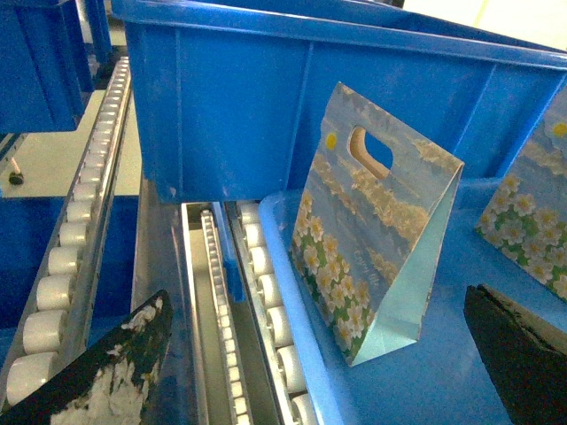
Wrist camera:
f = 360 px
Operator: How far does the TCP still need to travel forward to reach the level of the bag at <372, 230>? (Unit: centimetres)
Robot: 10.5 cm
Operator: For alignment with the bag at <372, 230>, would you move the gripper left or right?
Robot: right
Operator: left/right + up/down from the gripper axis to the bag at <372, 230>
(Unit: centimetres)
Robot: right by 3.9 cm; down by 4.3 cm
